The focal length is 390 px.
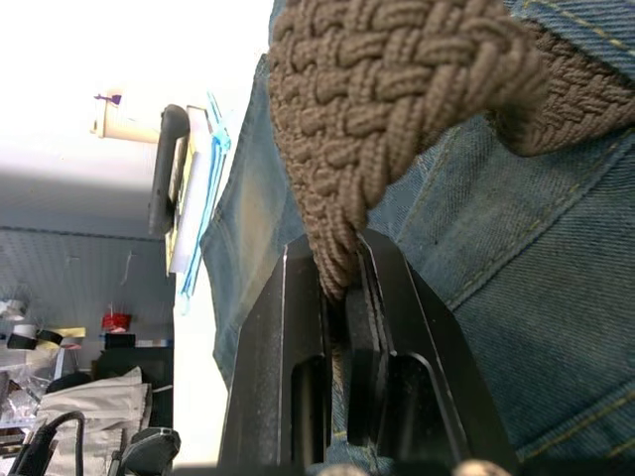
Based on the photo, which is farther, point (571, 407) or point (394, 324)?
point (571, 407)

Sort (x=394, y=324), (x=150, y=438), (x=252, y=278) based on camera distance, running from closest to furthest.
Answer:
(x=394, y=324) → (x=150, y=438) → (x=252, y=278)

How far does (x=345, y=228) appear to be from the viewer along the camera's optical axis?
0.062 meters

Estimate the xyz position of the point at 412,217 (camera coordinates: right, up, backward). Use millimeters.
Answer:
(40, 7, -165)

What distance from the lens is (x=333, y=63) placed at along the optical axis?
0.061 metres

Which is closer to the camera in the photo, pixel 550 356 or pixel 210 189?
pixel 550 356

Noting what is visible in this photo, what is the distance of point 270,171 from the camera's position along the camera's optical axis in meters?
0.350

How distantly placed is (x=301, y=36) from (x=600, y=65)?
0.220 feet

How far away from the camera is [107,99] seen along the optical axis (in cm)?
77.4

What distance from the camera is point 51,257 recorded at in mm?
966

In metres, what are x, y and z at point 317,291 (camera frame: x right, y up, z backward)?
(0.000, -0.010, -0.067)

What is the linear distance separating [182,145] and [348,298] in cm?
61.2

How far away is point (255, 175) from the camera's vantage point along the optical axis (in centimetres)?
39.3

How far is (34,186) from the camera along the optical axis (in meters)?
0.926

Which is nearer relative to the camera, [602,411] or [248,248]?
[602,411]

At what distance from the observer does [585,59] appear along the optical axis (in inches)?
3.33

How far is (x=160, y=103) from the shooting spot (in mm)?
795

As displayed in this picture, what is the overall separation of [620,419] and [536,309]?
0.101 ft

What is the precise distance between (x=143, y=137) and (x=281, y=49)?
0.816 metres

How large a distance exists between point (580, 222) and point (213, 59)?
74.7 cm

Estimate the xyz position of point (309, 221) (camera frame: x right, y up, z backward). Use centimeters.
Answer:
(-0.1, 0.2, -6.6)

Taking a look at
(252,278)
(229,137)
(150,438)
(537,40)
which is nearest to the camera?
(537,40)

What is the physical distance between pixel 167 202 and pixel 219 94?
0.713 feet
